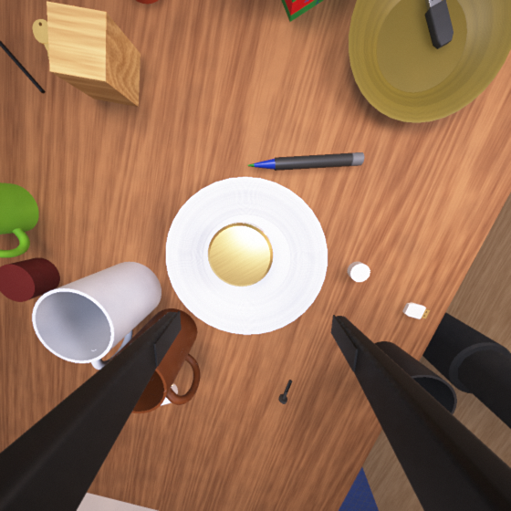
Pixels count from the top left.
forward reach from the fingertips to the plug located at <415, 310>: 0.177 metres
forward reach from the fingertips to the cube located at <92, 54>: 0.141 metres
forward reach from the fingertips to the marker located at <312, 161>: 0.176 metres
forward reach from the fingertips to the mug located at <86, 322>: 0.143 metres
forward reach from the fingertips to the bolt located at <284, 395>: 0.180 metres
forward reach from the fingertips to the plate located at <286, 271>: 0.187 metres
